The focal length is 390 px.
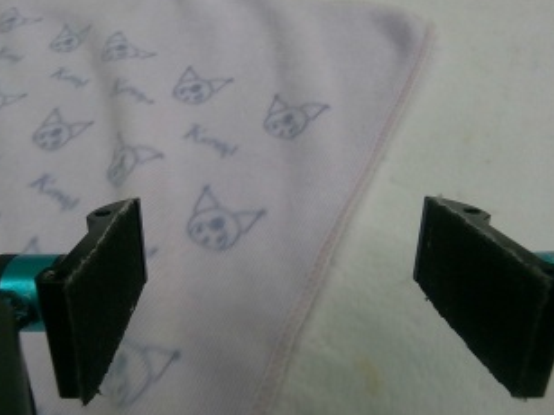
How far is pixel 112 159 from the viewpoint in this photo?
171 mm

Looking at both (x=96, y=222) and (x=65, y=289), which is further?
(x=96, y=222)

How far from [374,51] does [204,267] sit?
0.141 m

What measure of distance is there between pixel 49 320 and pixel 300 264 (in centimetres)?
8.9

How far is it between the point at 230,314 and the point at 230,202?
45 mm

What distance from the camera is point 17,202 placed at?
161mm

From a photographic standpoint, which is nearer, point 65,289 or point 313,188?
point 65,289

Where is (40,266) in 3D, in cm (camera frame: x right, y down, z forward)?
(-4.7, 1.2, 7.3)

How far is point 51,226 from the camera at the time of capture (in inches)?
6.01

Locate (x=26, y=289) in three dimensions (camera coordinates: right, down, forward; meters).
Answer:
(-0.048, 0.016, 0.070)

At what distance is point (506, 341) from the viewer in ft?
0.250

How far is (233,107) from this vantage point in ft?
0.609

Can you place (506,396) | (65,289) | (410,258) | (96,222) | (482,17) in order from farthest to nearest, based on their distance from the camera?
(482,17), (410,258), (506,396), (96,222), (65,289)

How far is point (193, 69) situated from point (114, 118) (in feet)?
0.163

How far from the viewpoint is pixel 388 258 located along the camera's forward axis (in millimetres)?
139

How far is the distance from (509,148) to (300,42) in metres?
0.113

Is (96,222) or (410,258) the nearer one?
(96,222)

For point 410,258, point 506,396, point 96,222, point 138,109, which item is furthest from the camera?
point 138,109

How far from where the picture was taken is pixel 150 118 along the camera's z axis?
18.5 cm

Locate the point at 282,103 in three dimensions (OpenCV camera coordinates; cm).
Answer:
(0.2, -4.9, 18.5)

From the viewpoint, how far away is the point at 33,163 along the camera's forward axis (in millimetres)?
173

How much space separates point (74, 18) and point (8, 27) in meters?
0.049

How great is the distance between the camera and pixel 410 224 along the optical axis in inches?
5.77
